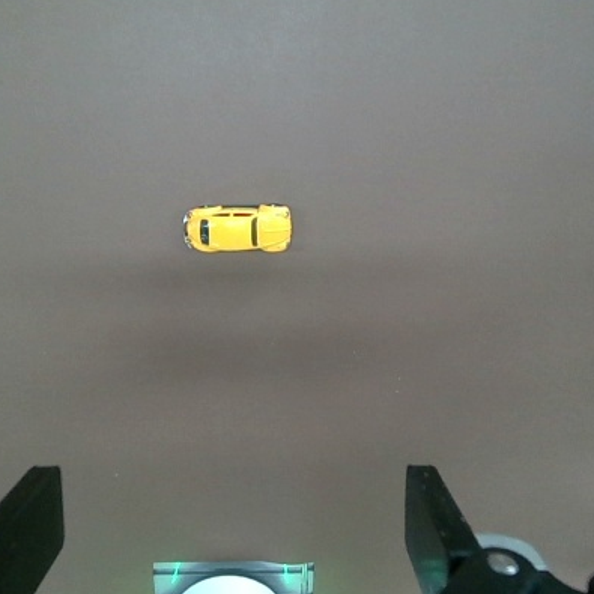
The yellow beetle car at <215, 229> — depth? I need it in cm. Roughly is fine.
about 58 centimetres

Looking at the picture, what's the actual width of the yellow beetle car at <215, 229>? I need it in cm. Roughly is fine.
about 5 centimetres

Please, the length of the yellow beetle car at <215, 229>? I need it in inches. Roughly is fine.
about 4 inches

